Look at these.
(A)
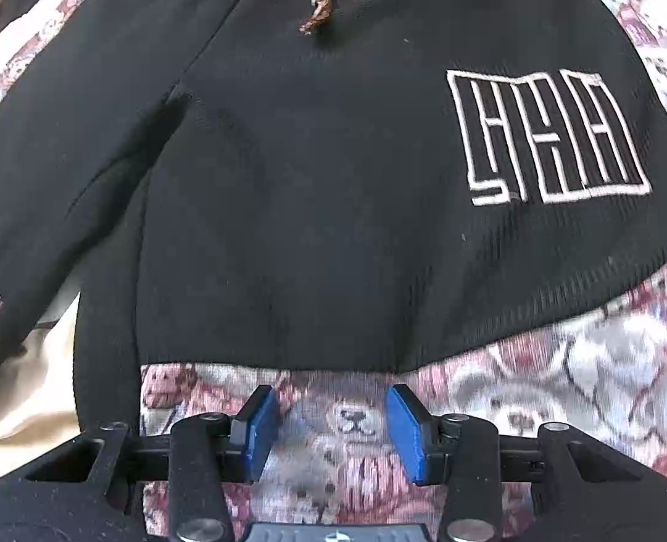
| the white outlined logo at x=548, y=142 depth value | 179 millimetres |
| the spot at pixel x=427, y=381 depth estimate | 154 millimetres |
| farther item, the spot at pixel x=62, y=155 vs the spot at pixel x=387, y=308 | the spot at pixel x=62, y=155 |
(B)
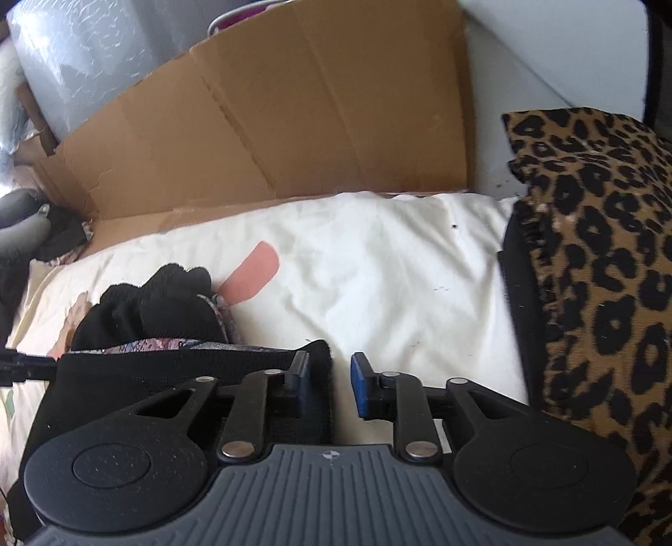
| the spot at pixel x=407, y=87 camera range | 208 millimetres |
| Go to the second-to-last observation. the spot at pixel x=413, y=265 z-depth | 169 millimetres |
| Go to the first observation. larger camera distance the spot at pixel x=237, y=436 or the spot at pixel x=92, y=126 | the spot at pixel x=92, y=126 |
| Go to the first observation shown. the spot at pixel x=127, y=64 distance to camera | 261 millimetres |
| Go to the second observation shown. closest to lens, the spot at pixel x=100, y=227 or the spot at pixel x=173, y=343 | the spot at pixel x=173, y=343 |
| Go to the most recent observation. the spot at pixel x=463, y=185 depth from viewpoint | 276 millimetres |
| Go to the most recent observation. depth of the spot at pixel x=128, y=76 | 315 millimetres |
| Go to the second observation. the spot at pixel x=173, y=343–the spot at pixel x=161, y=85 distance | 303 millimetres |
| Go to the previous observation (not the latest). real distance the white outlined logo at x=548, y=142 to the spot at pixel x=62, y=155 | 265 millimetres |
